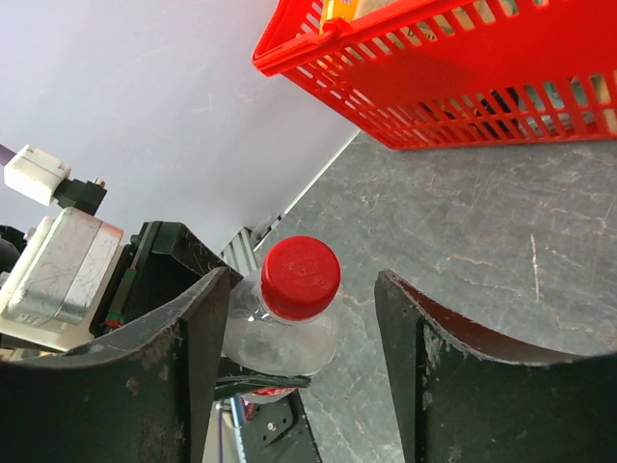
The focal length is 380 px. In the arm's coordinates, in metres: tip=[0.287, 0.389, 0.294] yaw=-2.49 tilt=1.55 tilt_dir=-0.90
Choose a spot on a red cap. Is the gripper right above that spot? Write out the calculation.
Red cap: at (301, 274)
Going straight down, the gripper lands at: (301, 277)
Gap right in the image ≈ 0.001 m
Gap up in the image ≈ 0.000 m
Image right, in the arm's axes = (cos(yaw), sin(yaw)) = (cos(-2.49), sin(-2.49)) = (-0.795, -0.606)
Image up, in the arm's axes = (-sin(yaw), cos(yaw)) = (0.606, -0.795)
Move = gap right × image right + gap up × image up = 0.001 × (-0.795, -0.606) + 0.000 × (0.606, -0.795) = (-0.001, -0.001) m
Goal = tip + move = (0.287, 0.389) + (-0.001, -0.001) = (0.286, 0.388) m
Distance to move = √((-0.001)² + (-0.001)²) = 0.001 m
Lined up (within 0.02 m)? 0.001 < 0.02, so yes
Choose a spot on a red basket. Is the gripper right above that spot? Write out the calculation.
Red basket: at (425, 72)
Going straight down, the gripper lands at: (301, 277)
Gap right in the image ≈ 0.048 m
Gap up in the image ≈ 0.249 m
Image right, in the arm's axes = (cos(yaw), sin(yaw)) = (cos(-2.49), sin(-2.49)) = (-0.795, -0.606)
Image up, in the arm's axes = (-sin(yaw), cos(yaw)) = (0.606, -0.795)
Move = gap right × image right + gap up × image up = 0.048 × (-0.795, -0.606) + 0.249 × (0.606, -0.795) = (0.113, -0.227) m
Goal = tip + move = (0.287, 0.389) + (0.113, -0.227) = (0.400, 0.162) m
Distance to move = √(0.113² + (-0.227)²) = 0.254 m
Lined up (within 0.02 m)? 0.254 ≥ 0.02, so no
